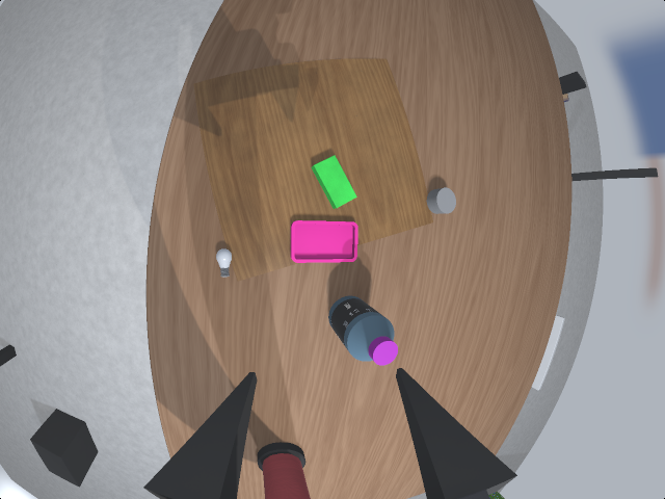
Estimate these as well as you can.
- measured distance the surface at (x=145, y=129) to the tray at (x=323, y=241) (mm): 1299
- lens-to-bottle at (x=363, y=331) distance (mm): 276
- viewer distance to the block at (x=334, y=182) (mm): 330
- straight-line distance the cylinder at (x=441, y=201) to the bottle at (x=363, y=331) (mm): 230
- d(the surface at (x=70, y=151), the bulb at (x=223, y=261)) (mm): 1583
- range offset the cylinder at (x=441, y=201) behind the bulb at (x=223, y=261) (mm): 65
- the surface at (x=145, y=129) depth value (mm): 989
